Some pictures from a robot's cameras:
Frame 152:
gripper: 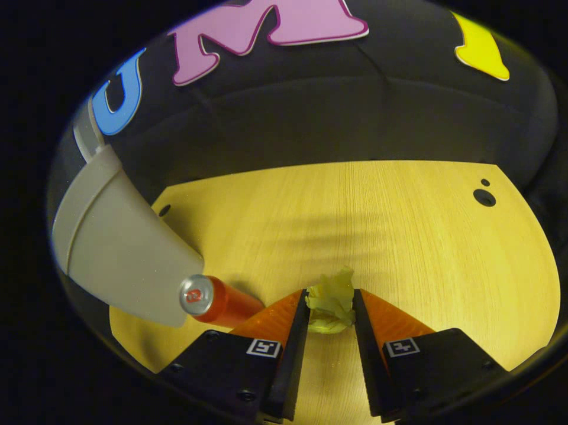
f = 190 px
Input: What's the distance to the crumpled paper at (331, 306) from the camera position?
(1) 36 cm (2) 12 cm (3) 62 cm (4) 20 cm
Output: 2
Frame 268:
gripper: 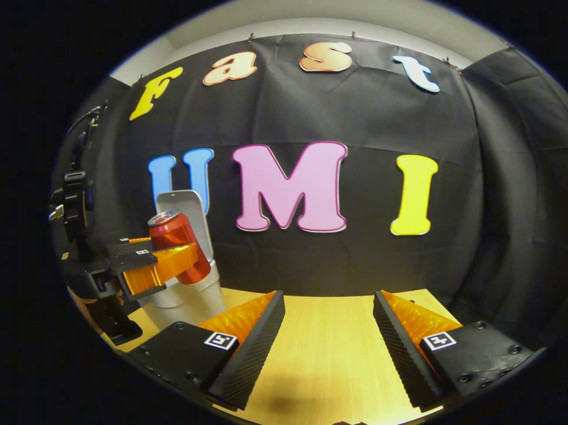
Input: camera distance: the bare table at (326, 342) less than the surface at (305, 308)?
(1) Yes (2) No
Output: 1
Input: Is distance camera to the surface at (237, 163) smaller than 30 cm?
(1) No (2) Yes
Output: 1
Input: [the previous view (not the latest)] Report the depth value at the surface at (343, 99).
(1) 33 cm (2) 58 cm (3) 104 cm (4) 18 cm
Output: 1
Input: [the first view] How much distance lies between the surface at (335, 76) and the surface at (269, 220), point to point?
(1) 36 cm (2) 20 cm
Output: 1
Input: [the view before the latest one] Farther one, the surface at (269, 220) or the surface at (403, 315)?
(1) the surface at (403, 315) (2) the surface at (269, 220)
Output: 2
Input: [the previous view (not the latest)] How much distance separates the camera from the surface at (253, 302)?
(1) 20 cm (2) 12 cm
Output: 1
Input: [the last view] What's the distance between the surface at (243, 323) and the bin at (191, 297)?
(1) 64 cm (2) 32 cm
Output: 2
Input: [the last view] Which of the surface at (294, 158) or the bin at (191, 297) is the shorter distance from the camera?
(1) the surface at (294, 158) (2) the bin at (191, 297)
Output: 2
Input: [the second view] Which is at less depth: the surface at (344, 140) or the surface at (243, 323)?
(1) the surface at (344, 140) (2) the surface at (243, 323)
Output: 2
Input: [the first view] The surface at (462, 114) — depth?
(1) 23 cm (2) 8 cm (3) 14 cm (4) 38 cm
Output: 1
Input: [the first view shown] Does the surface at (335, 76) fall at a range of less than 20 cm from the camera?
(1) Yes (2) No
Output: 2
